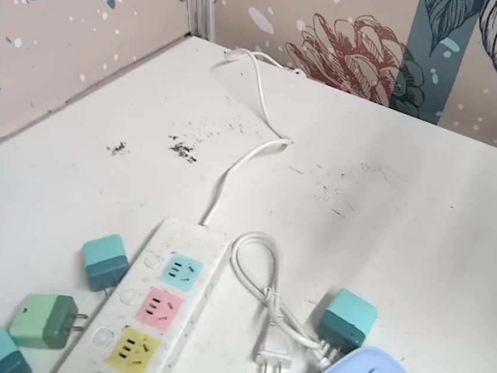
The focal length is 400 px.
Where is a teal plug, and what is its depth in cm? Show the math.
Location: (346, 323)
Endpoints: (332, 345), (361, 298)
Size in pixels = √((361 − 332)² + (345 − 298)²) = 55 px
Physical size ≈ 4.9 cm
Depth = focal length × physical size ÷ size in pixels = 400 × 4.9 ÷ 55 = 35.6 cm
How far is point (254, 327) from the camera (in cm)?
38.6
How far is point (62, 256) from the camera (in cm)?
44.0
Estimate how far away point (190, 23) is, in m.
0.851
